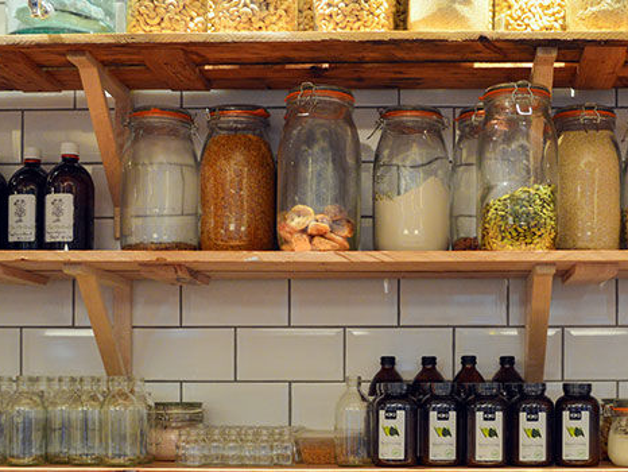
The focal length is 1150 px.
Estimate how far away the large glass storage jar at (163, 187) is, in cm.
212.5
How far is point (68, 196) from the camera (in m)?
2.18
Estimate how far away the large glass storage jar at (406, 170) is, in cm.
210.2
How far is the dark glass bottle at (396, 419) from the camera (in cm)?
201.2
